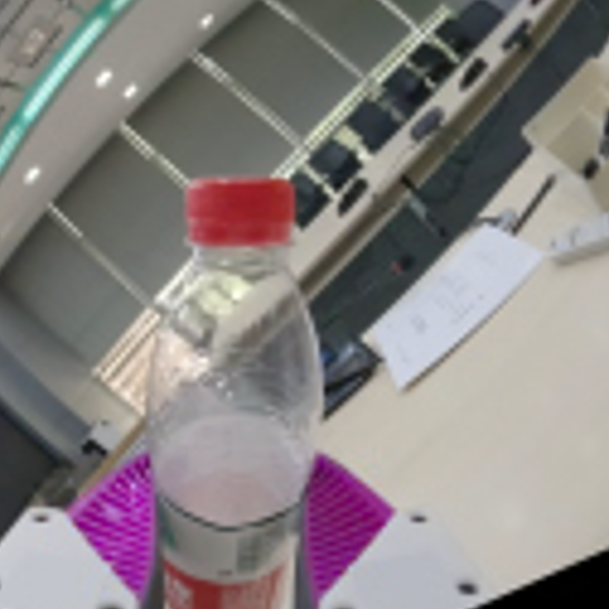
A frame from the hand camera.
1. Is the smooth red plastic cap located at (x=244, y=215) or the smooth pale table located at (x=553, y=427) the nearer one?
smooth red plastic cap
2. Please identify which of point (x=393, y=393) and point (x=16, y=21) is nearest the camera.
point (x=393, y=393)
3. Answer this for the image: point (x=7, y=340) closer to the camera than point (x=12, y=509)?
Nope.
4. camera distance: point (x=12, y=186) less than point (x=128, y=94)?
Yep.
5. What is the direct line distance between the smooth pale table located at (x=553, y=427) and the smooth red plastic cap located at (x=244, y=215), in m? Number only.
0.38
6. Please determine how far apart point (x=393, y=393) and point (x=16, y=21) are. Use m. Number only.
2.86
